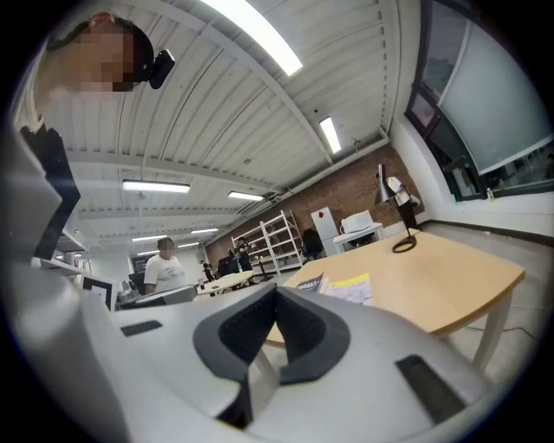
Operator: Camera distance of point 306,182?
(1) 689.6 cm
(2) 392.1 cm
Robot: (2) 392.1 cm
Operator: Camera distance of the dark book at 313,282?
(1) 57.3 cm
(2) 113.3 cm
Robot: (1) 57.3 cm
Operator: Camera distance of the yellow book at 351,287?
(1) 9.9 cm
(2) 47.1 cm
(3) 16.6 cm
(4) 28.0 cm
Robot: (2) 47.1 cm
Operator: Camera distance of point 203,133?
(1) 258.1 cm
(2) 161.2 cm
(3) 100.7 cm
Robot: (2) 161.2 cm
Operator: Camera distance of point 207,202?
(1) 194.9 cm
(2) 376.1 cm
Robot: (2) 376.1 cm
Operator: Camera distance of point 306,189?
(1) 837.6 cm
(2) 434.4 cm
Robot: (2) 434.4 cm
